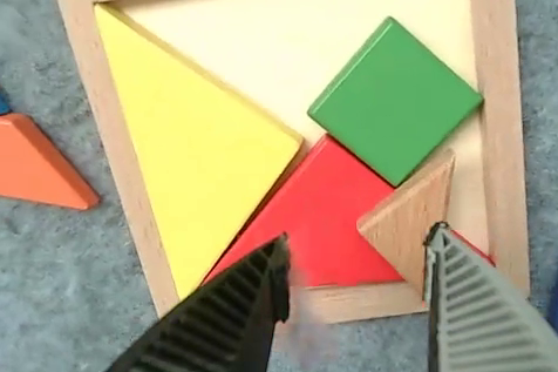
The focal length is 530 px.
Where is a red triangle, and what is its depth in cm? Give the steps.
Location: (319, 232)
Opposite edges: (266, 204), (363, 283)
Size in pixels = √((363 - 266)² + (283 - 204)²) = 125 px
Actual size ≈ 4.0 cm
Distance = focal length × actual size / size in pixels = 530 × 4.0 / 125 = 17.0 cm
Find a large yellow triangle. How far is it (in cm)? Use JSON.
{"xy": [184, 143], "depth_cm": 15.2}
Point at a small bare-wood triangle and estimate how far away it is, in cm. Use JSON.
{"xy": [413, 222], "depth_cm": 14.9}
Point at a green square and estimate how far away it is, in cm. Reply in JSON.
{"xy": [395, 102], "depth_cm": 14.7}
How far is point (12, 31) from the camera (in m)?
0.155
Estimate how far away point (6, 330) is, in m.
0.186
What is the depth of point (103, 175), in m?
0.168
